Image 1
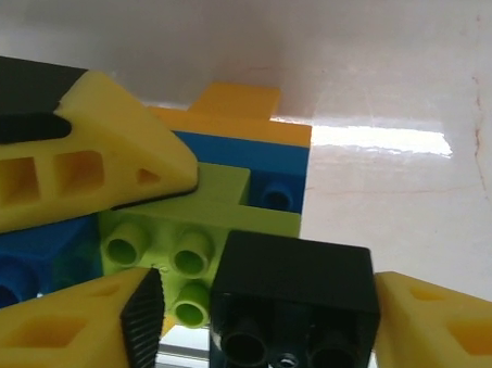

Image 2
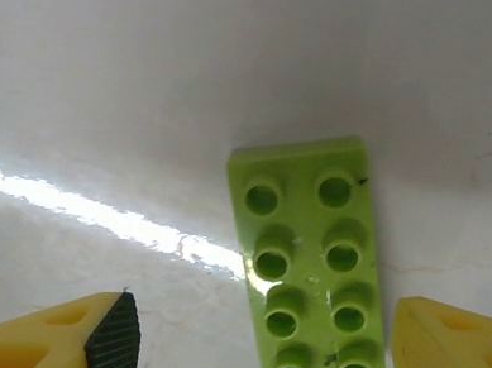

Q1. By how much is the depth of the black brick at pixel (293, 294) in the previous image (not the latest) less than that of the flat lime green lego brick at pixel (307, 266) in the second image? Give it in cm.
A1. 3.6 cm

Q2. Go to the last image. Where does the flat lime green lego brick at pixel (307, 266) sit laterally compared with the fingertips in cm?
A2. Right 1.0 cm

